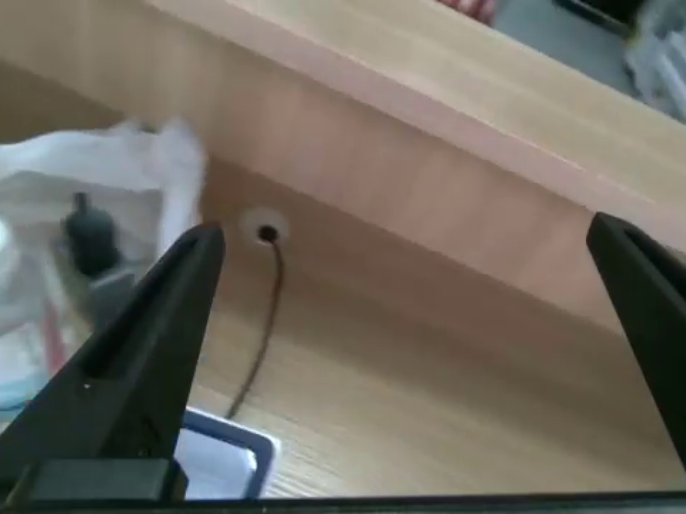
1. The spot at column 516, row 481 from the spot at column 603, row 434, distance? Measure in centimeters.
Roughly 13.2 cm in a straight line.
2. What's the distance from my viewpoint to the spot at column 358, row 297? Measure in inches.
Roughly 19.6 in from the viewpoint.
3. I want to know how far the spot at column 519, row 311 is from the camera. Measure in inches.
I'd say 21.8 in.
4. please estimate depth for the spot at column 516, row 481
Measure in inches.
Maybe 16.5 in.
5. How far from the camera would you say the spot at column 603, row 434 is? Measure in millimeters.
I'd say 477 mm.
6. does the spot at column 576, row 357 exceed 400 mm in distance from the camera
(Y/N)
Y
